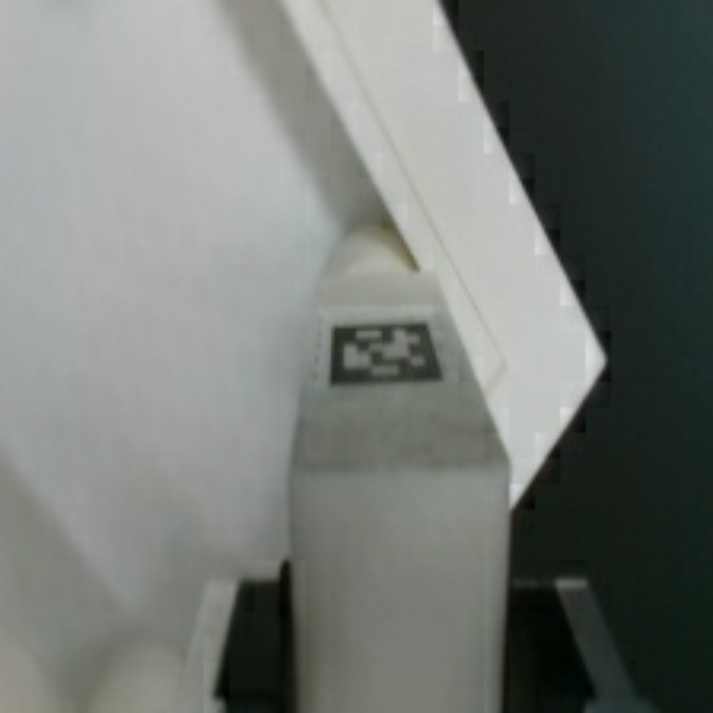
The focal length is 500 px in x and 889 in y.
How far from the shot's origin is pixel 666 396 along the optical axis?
0.575ft

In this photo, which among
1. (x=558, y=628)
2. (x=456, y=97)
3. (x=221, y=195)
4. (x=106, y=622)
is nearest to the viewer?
(x=558, y=628)

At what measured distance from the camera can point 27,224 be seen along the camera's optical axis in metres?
0.155

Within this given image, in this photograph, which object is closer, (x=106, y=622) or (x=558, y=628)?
(x=558, y=628)

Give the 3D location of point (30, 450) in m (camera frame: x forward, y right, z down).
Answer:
(0.168, -0.110, 0.019)

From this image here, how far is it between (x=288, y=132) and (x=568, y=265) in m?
0.094

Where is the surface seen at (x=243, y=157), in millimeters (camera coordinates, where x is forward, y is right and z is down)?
(153, -36, -33)

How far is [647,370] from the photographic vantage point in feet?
0.569

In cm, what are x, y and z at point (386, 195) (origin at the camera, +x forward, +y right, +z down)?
(13.1, 0.7, -2.3)

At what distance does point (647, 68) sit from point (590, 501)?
84mm

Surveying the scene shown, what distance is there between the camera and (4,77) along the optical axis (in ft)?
0.482

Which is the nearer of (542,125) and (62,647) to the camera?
(542,125)

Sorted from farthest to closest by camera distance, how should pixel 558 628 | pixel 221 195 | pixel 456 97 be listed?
pixel 221 195, pixel 456 97, pixel 558 628

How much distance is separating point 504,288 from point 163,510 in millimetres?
120

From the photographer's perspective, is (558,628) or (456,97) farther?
(456,97)

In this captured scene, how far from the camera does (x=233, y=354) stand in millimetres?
164

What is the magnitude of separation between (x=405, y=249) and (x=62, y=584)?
13.7 cm

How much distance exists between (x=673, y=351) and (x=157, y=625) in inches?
7.40

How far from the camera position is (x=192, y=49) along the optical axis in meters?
0.147

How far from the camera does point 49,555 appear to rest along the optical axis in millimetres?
174

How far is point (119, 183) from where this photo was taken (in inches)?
6.04

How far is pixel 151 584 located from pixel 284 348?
0.069m

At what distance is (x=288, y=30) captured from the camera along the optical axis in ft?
0.484
